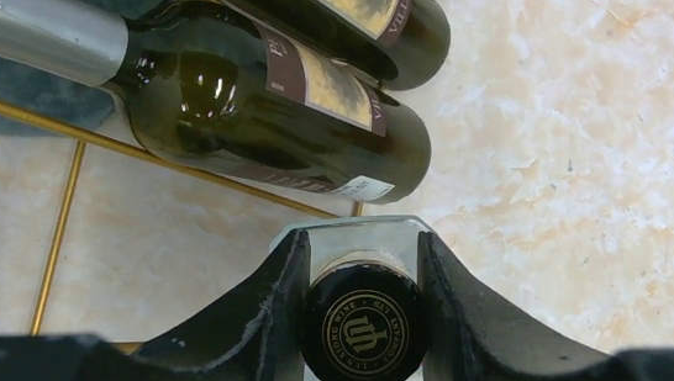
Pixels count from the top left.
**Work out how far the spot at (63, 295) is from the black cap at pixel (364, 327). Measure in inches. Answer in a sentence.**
It comes to 11.9 inches.

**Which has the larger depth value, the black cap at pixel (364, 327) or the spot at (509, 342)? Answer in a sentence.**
I think the black cap at pixel (364, 327).

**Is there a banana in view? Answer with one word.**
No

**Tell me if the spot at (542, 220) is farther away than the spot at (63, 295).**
Yep.

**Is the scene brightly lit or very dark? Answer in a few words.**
Brightly lit

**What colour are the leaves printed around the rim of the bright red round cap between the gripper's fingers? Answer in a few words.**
The cap is black, with gold lettering and no leaves

